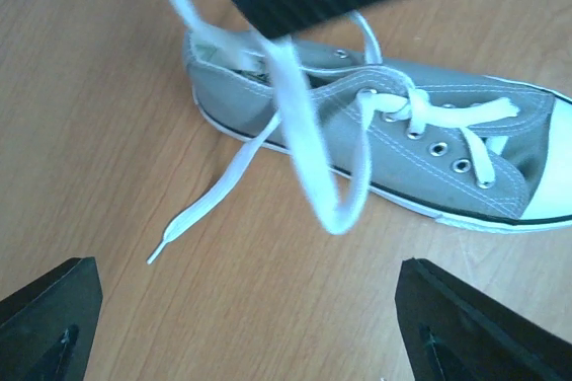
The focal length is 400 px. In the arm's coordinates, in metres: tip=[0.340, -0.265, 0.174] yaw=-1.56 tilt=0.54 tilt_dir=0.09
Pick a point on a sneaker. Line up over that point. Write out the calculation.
Sneaker: at (468, 150)
Where the gripper would land: (260, 219)
Error right in the image ≈ 0.108 m
Error up in the image ≈ 0.040 m
Image right, in the arm's axes = (cos(yaw), sin(yaw)) = (cos(-1.56), sin(-1.56)) = (0.011, -1.000)
Image up, in the arm's axes = (-sin(yaw), cos(yaw)) = (1.000, 0.011)
Move = error right * image right + error up * image up = 0.108 * (0.011, -1.000) + 0.040 * (1.000, 0.011) = (0.041, -0.108) m
Target = tip + move = (0.340, -0.265) + (0.041, -0.108) = (0.381, -0.373) m
Length of the move = sqrt(0.041^2 + (-0.108)^2) = 0.116 m
Lined up before the move (within 0.02 m)? 0.116 >= 0.02, so no
